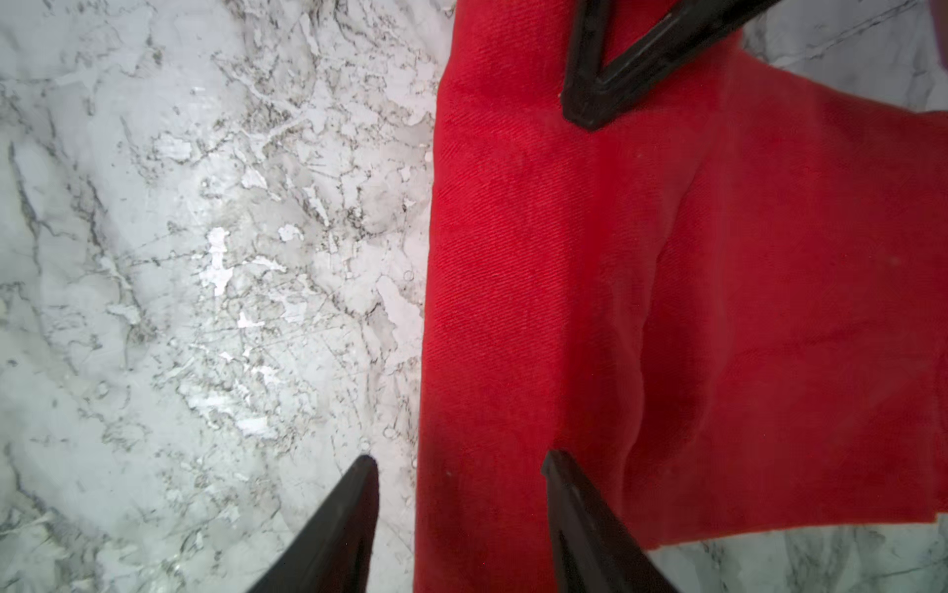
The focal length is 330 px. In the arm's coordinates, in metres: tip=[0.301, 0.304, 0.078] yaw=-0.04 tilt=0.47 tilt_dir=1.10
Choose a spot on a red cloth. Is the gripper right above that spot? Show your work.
Red cloth: pixel (686, 310)
Where the gripper would land: (453, 444)
Error right in the picture: about 0.102 m
Error up in the picture: about 0.041 m
Picture right, in the arm's axes = (cos(yaw), sin(yaw)) = (cos(-0.04), sin(-0.04)) = (0.999, -0.040)
Picture up, in the arm's axes = (-sin(yaw), cos(yaw)) = (0.040, 0.999)
Move = error right * picture right + error up * picture up = 0.102 * (0.999, -0.040) + 0.041 * (0.040, 0.999) = (0.104, 0.037) m
Goal = tip + move = (0.301, 0.304) + (0.104, 0.037) = (0.405, 0.341) m
Length of the move = sqrt(0.104^2 + 0.037^2) = 0.110 m
Lined up (within 0.02 m)? 0.110 >= 0.02, so no
